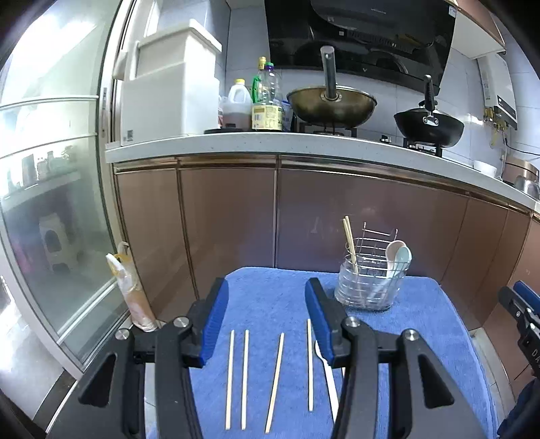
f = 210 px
The point at (150, 134) lies at roughly 45 centimeters from the camera.
The 3D distance between the point at (435, 206) and the point at (298, 75) comes to 83 centimeters.
Seen from the camera, the point at (331, 311) lies at a depth of 8 centimeters.
In the comparison between the point at (219, 347) and the point at (98, 153), the closer to the camera is the point at (219, 347).
The camera depth at the point at (298, 75) is 80 centimeters.
Measured from the camera, the point at (345, 153) is 40 centimeters away.
Relative to the camera, the point at (435, 206) sits at a depth of 41 centimeters.
